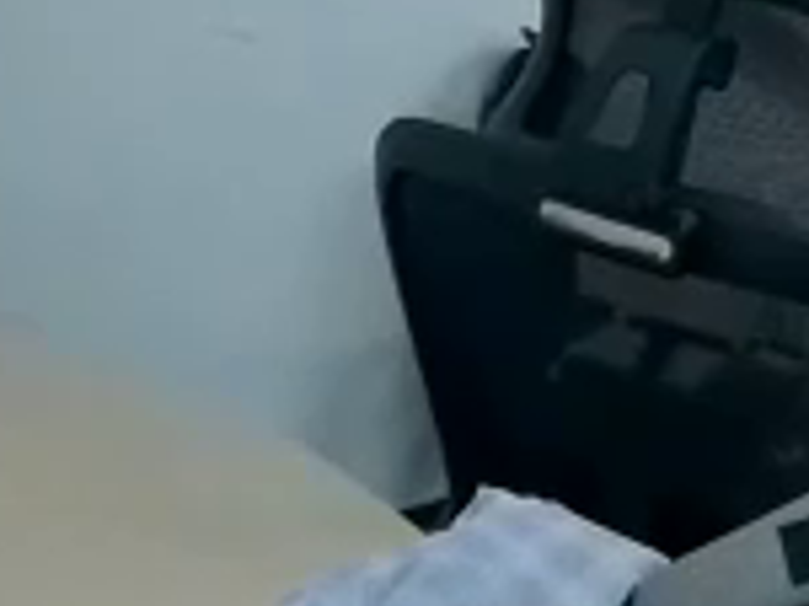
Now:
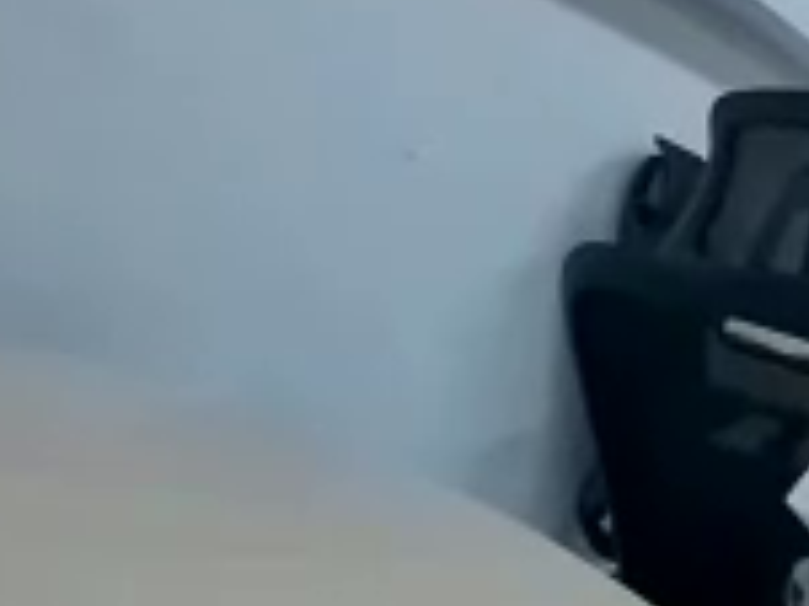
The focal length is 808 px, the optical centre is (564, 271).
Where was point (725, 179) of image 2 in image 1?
[560, 48]
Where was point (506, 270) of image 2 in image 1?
[352, 167]
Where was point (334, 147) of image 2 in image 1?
[161, 27]
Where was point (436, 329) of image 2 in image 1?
[281, 230]
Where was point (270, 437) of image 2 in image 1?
[22, 338]
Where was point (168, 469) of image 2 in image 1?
out of view
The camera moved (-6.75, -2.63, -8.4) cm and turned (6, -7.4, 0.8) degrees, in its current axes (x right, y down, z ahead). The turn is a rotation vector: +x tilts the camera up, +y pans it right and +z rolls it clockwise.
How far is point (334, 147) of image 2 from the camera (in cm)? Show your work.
In image 1: (161, 27)
Lens distortion: too large to triangulate
Estimated depth ≈ 116.7 cm
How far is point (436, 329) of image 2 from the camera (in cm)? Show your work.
In image 1: (281, 230)
Lens distortion: too large to triangulate
Estimated depth ≈ 139.5 cm
